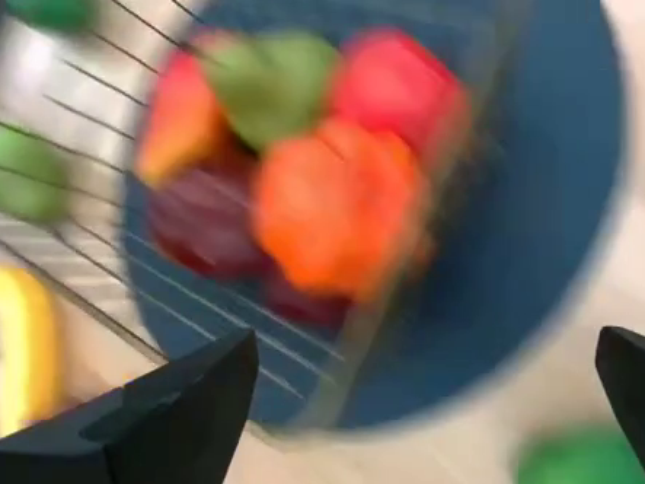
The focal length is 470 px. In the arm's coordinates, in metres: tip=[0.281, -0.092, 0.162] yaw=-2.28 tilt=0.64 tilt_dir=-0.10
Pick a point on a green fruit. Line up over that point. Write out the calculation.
Green fruit: at (24, 188)
Where the gripper would land: (517, 342)
Gap right in the picture ≈ -0.383 m
Gap up in the picture ≈ 0.122 m
Picture right, in the arm's axes = (cos(yaw), sin(yaw)) = (cos(-2.28), sin(-2.28)) = (-0.651, -0.759)
Picture up, in the arm's axes = (-sin(yaw), cos(yaw)) = (0.759, -0.651)
Move = gap right * picture right + gap up * picture up = -0.383 * (-0.651, -0.759) + 0.122 * (0.759, -0.651) = (0.342, 0.211) m
New position = tip + move = (0.281, -0.092) + (0.342, 0.211) = (0.623, 0.119) m
Length of the move = sqrt(0.342^2 + 0.211^2) = 0.402 m
Lined up already (within 0.02 m)? 0.402 >= 0.02, so no
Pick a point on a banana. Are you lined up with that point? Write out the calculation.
Banana: at (24, 306)
Where the gripper would land: (517, 342)
Gap right in the picture ≈ -0.379 m
Gap up in the picture ≈ 0.025 m
Picture right, in the arm's axes = (cos(yaw), sin(yaw)) = (cos(-2.28), sin(-2.28)) = (-0.651, -0.759)
Picture up, in the arm's axes = (-sin(yaw), cos(yaw)) = (0.759, -0.651)
Move = gap right * picture right + gap up * picture up = -0.379 * (-0.651, -0.759) + 0.025 * (0.759, -0.651) = (0.266, 0.271) m
New position = tip + move = (0.281, -0.092) + (0.266, 0.271) = (0.547, 0.179) m
Length of the move = sqrt(0.266^2 + 0.271^2) = 0.380 m
Lined up (within 0.02 m)? 0.380 >= 0.02, so no
